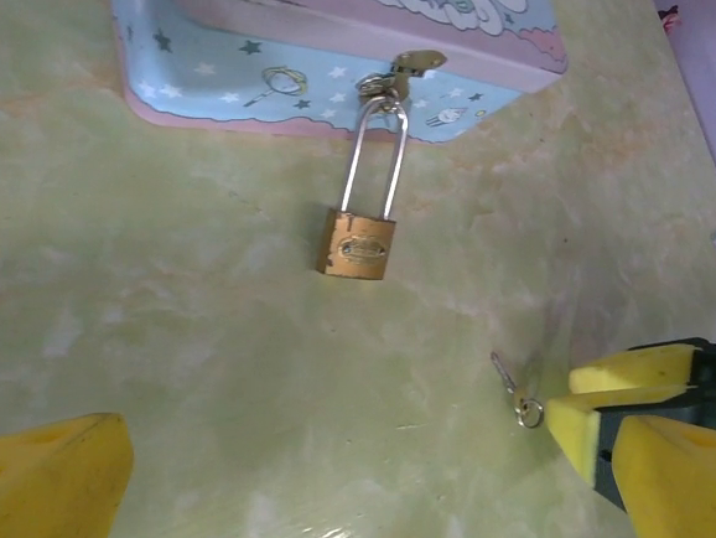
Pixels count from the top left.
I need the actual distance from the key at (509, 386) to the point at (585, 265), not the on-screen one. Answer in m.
It comes to 0.119 m.
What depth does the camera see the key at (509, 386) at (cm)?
Close to 24.7 cm.
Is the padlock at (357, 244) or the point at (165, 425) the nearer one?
The point at (165, 425), it seems.
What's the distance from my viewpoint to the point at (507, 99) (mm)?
223 mm from the camera.
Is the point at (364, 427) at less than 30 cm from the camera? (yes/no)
yes
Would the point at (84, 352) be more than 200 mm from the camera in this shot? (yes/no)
no
